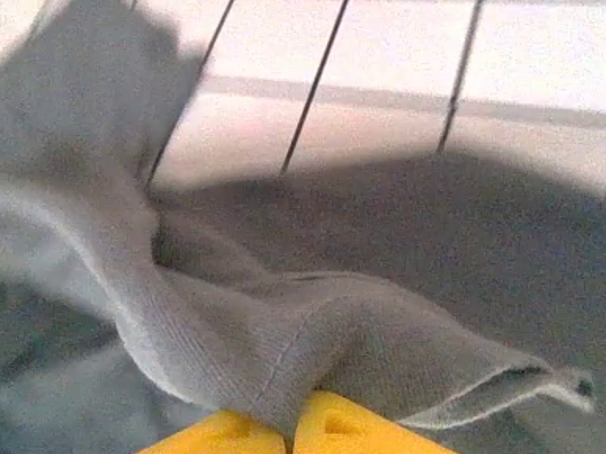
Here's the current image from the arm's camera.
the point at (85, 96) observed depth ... 19.7 inches.
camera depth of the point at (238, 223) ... 15.7 inches.
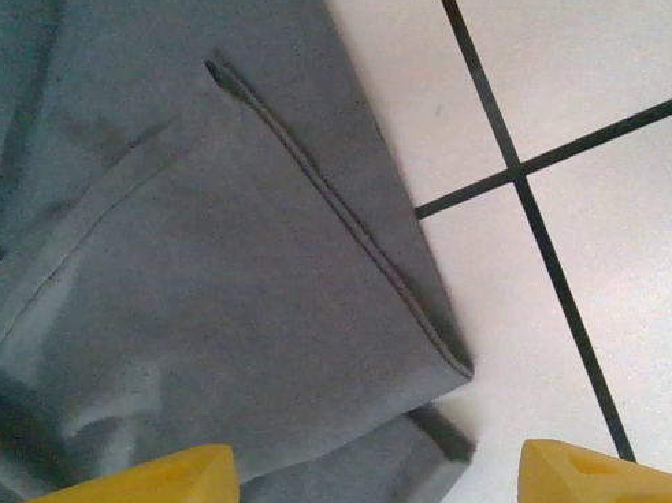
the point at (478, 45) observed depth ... 6.2 inches.
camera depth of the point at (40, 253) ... 8.8 inches.
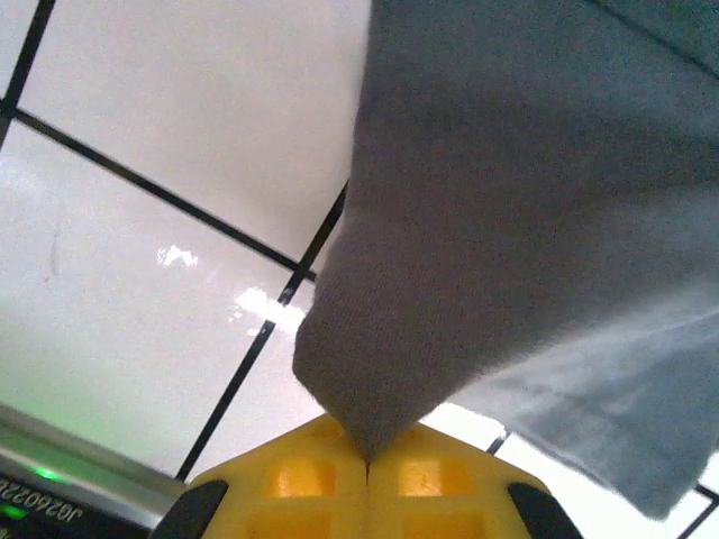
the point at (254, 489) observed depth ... 2.4 inches.
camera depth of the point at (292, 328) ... 6.1 inches.
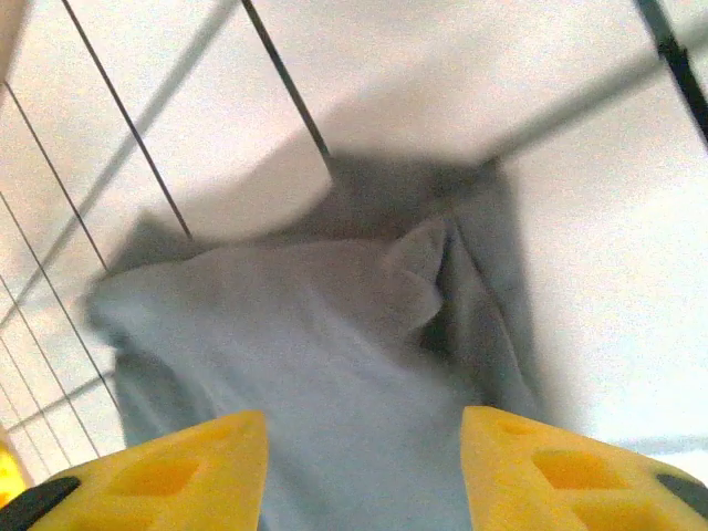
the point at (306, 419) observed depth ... 7.4 inches.
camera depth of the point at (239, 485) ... 3.0 inches.
